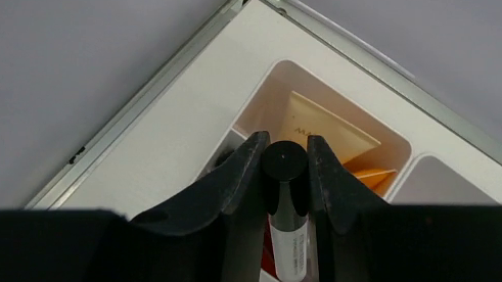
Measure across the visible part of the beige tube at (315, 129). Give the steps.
Physical size ~ 4.7 cm
Endpoints: (285, 114), (361, 152)
Size in pixels = sqrt((361 - 285)**2 + (152 - 114)**2) = 85 px
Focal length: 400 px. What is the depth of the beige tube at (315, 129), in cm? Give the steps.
Depth = focal length * physical size / size in pixels = 400 * 4.7 / 85 = 22.1 cm
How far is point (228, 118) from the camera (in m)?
0.350
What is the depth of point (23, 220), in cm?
3.3
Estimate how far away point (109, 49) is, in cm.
29.1
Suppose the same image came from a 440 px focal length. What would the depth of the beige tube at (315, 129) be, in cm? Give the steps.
Depth = focal length * physical size / size in pixels = 440 * 4.7 / 85 = 24.3 cm
